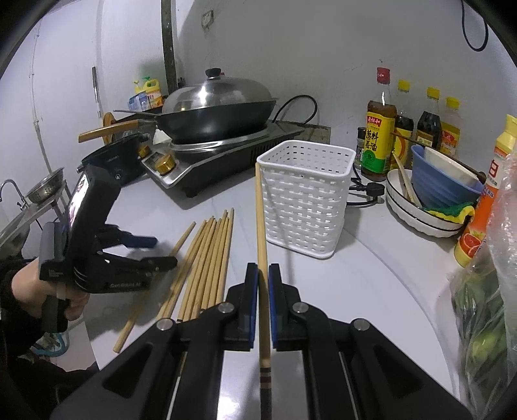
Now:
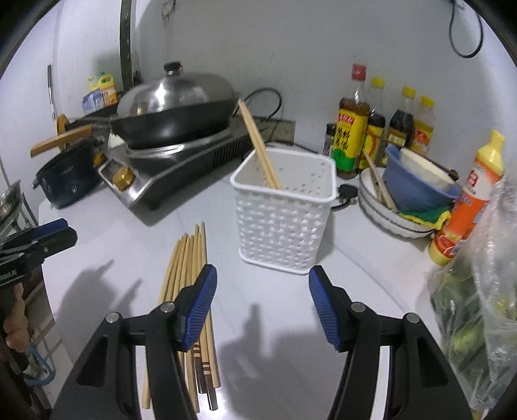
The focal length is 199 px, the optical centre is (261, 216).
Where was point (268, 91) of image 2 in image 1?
[305, 98]
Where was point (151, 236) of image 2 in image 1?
[186, 219]
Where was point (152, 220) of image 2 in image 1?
[188, 205]
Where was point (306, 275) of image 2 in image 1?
[324, 259]
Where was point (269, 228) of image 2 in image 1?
[289, 205]
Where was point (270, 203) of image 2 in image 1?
[289, 179]
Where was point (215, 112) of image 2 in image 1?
[252, 113]
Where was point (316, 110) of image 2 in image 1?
[349, 116]
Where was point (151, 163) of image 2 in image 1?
[192, 155]
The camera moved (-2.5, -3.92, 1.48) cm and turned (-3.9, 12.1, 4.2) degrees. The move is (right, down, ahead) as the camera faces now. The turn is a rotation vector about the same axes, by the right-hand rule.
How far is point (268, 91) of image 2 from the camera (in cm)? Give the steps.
Same point in image 1: (305, 98)
Lens distortion: too large to triangulate
Depth by eye: about 51.4 cm
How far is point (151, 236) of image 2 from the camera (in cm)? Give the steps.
Same point in image 1: (186, 219)
Lens distortion: too large to triangulate
Depth by eye: about 28.7 cm
